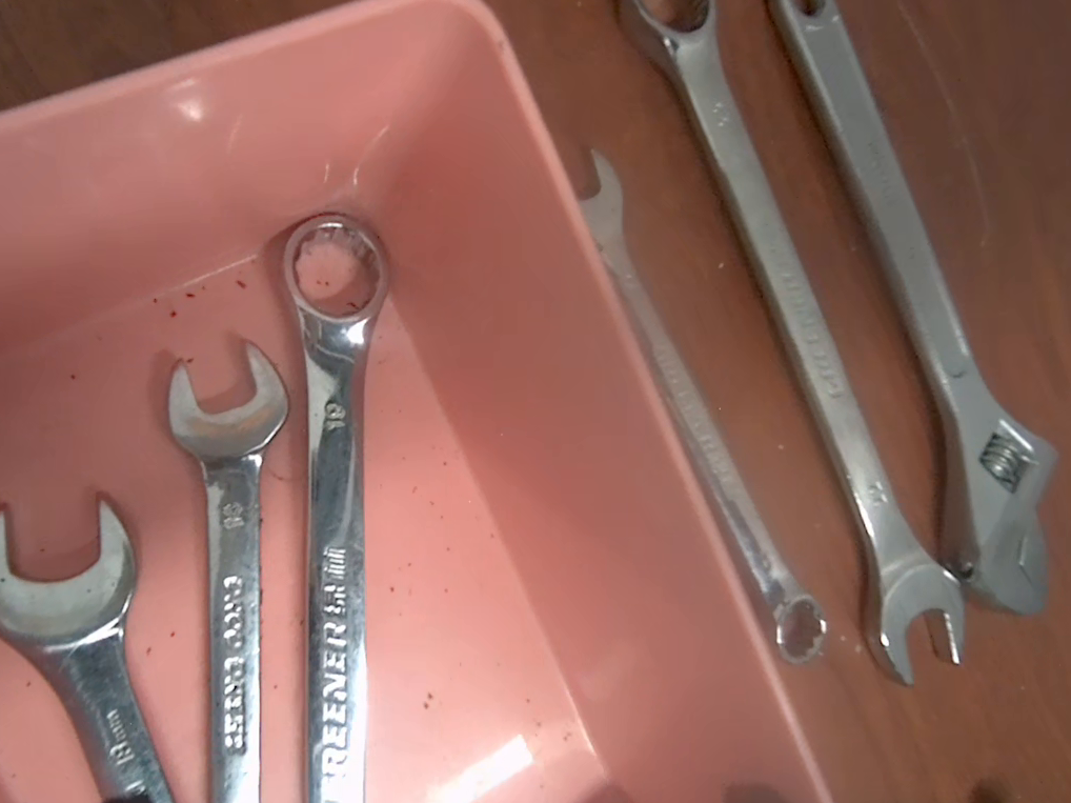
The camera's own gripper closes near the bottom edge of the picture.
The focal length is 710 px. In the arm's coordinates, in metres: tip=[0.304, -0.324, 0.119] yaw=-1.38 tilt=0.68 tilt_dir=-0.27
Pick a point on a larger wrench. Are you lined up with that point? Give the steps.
Larger wrench: at (337, 321)
Where the gripper would land if lowered straight down: (324, 650)
Error right in the image: about 0.001 m
Error up in the image: about 0.084 m
Image right, in the arm's axes = (cos(yaw), sin(yaw)) = (cos(-1.38), sin(-1.38)) = (0.190, -0.982)
Image up, in the arm's axes = (-sin(yaw), cos(yaw)) = (0.982, 0.190)
Move = error right * image right + error up * image up = 0.001 * (0.190, -0.982) + 0.084 * (0.982, 0.190) = (0.083, 0.015) m
Target = tip + move = (0.304, -0.324) + (0.083, 0.015) = (0.387, -0.309) m
Distance to move = sqrt(0.083^2 + 0.015^2) = 0.084 m
Lined up (within 0.02 m)? 0.084 >= 0.02, so no
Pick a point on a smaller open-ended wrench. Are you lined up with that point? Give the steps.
Smaller open-ended wrench: at (792, 610)
Where the gripper would land if lowered straight down: (324, 650)
Error right in the image: about 0.163 m
Error up in the image: about 0.001 m
Image right, in the arm's axes = (cos(yaw), sin(yaw)) = (cos(-1.38), sin(-1.38)) = (0.190, -0.982)
Image up, in the arm's axes = (-sin(yaw), cos(yaw)) = (0.982, 0.190)
Move = error right * image right + error up * image up = 0.163 * (0.190, -0.982) + 0.001 * (0.982, 0.190) = (0.032, -0.160) m
Target = tip + move = (0.304, -0.324) + (0.032, -0.160) = (0.336, -0.484) m
Distance to move = sqrt(0.032^2 + (-0.160)^2) = 0.163 m
Lined up (within 0.02 m)? 0.163 >= 0.02, so no
